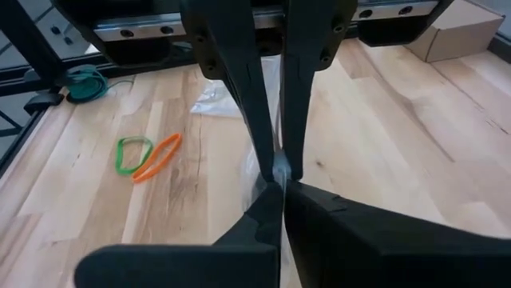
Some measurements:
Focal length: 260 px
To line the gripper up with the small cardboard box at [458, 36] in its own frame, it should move 28.8 cm right and 7.3 cm up.
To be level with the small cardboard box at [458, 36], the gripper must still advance 31.6 cm.
